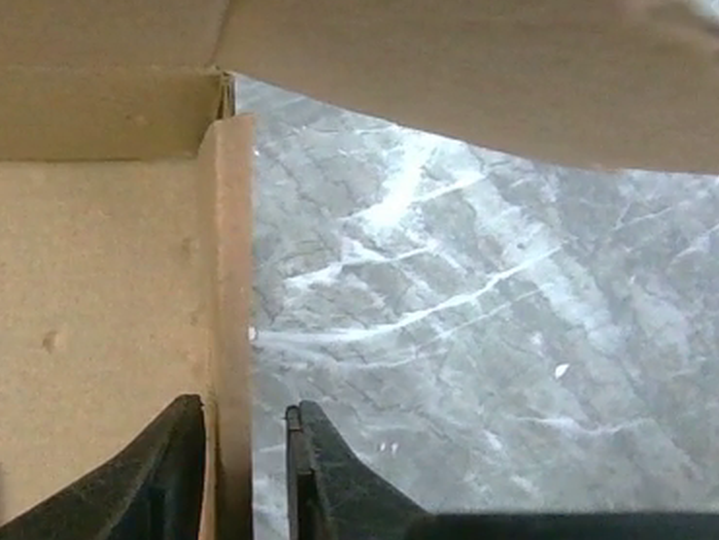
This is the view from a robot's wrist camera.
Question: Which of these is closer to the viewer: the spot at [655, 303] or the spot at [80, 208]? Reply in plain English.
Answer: The spot at [80, 208] is the nearer one.

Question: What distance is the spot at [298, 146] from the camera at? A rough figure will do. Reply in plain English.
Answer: That's 17cm.

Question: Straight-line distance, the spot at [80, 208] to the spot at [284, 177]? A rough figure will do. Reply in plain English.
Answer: I'd say 4cm.

